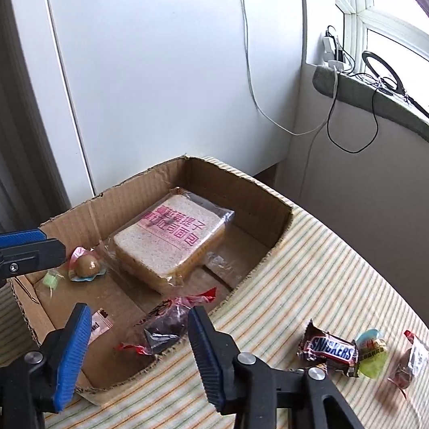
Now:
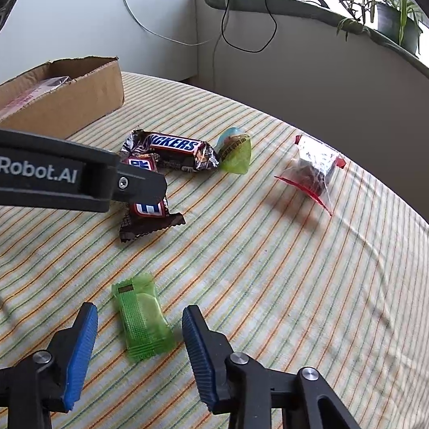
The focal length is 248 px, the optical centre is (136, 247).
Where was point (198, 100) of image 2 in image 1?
[338, 260]
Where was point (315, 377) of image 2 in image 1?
on the gripper
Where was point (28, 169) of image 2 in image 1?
moved
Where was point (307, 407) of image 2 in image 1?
on the gripper
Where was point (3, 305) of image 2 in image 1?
out of view
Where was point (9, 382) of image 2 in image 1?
on the gripper
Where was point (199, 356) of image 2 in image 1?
on the gripper
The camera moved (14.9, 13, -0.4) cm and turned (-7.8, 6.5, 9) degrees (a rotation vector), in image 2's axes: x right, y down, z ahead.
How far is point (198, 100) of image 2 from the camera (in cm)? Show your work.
Same point in image 1: (338, 260)
Lens distortion: too large to triangulate
Estimated depth ≈ 26.8 cm
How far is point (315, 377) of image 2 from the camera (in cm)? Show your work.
Same point in image 1: it moves with the camera, so can't triangulate
Estimated depth ≈ 5.8 cm
